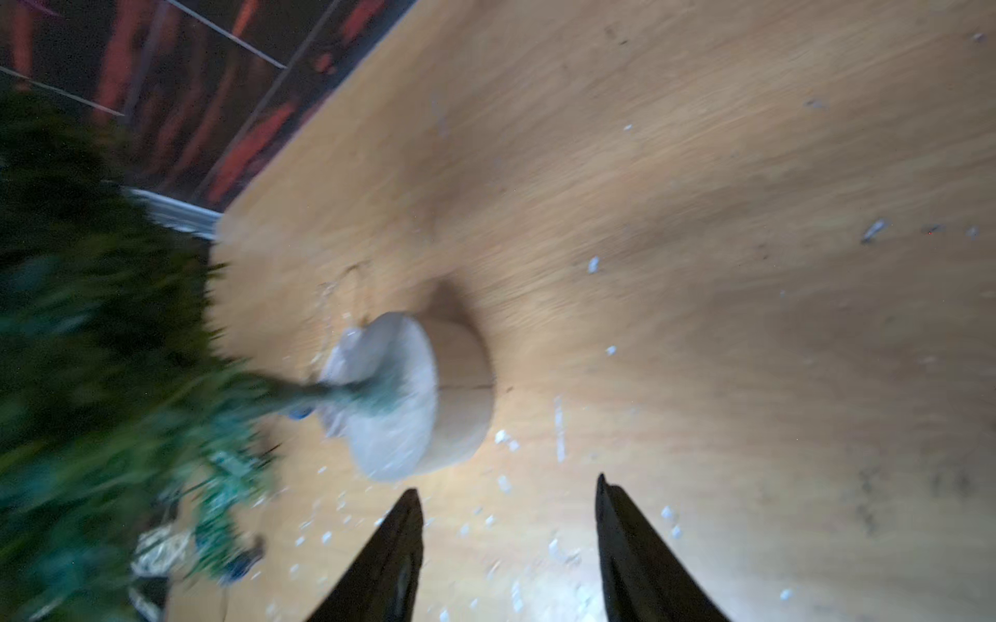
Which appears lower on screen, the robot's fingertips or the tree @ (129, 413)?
the robot's fingertips

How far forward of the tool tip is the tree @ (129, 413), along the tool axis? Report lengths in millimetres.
15 millimetres

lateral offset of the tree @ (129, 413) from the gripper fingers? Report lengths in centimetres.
11.1 centimetres to the left

